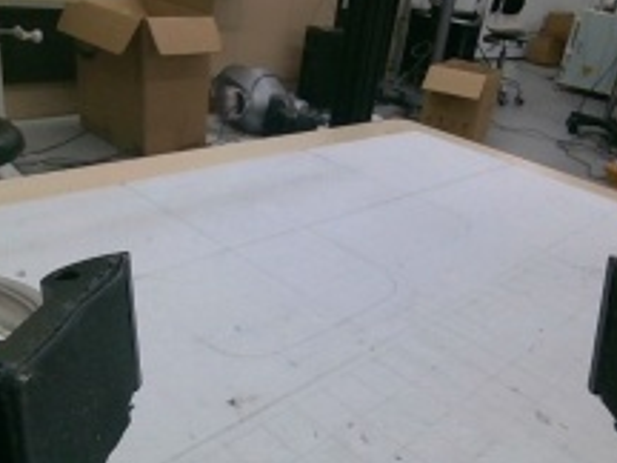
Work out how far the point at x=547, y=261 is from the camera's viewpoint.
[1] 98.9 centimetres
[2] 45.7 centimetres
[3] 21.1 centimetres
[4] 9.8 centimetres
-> 2
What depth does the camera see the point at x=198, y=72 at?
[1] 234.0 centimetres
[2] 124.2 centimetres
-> 1
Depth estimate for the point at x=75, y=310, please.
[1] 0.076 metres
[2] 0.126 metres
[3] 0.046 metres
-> 1
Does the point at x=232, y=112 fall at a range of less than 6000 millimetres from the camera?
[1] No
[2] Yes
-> 2
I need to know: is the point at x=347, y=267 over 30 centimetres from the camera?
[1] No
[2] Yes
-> 2
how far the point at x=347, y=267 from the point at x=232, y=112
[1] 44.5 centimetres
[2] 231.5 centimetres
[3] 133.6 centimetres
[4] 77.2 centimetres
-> 2
